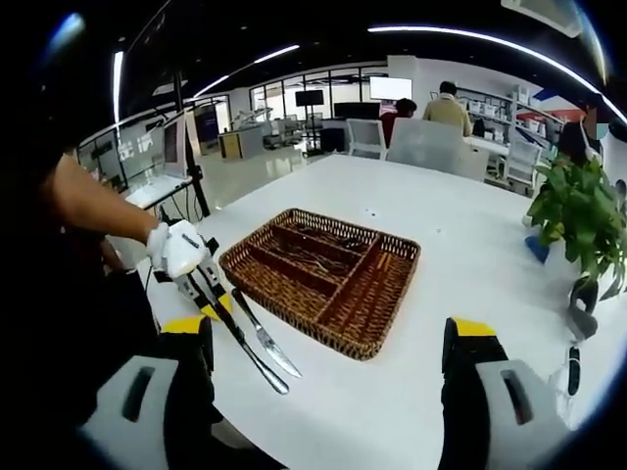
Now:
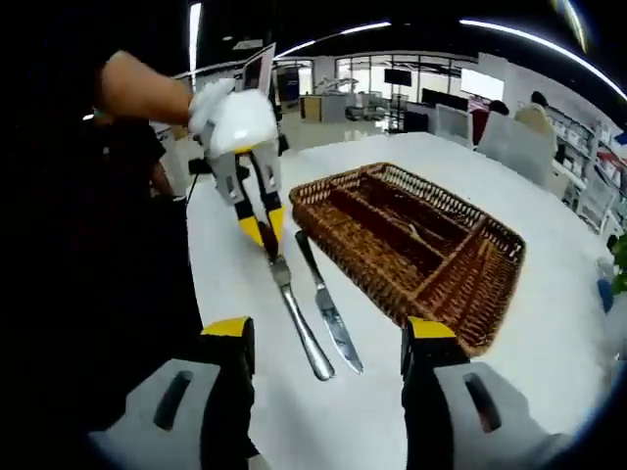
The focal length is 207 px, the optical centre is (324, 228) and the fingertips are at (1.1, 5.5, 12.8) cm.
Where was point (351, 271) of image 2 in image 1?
[275, 311]
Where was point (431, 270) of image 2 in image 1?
[329, 297]
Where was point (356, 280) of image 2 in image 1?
[280, 316]
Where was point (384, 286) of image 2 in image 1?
[296, 317]
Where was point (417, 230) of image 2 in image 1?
[322, 264]
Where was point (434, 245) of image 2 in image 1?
[335, 273]
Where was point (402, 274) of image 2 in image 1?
[313, 303]
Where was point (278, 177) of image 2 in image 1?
[216, 272]
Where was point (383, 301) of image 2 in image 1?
[301, 326]
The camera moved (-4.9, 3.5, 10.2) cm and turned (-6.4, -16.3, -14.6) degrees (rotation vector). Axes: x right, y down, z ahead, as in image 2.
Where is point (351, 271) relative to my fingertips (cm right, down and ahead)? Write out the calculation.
Same point in image 1: (275, 311)
Lens distortion: too large to triangulate
Depth: about 25.0 cm
Right of the camera = (x - centre x) * depth / focal length = (351 - 324) * 25.0 / 207 = 3.3 cm
Down from the camera = (y - centre y) * depth / focal length = (271 - 228) * 25.0 / 207 = 5.2 cm
From the fingertips = (right, down, depth) - fingertips = (3.3, 5.2, 25.0) - (1.1, 5.5, 12.8) = (2.2, -0.3, 12.2) cm
Would closing now pinch that exact spot? no
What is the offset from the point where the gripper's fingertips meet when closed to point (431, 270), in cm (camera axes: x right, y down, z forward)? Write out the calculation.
Same point in image 1: (329, 297)
Lens distortion: too large to triangulate
Depth: about 23.7 cm
Right of the camera: about 13.8 cm
Down from the camera: about 5.4 cm
From the fingertips = (right, down, depth) - fingertips = (13.8, 5.4, 23.7) - (1.1, 5.5, 12.8) = (12.7, -0.1, 10.9) cm
Would closing now pinch that exact spot? no
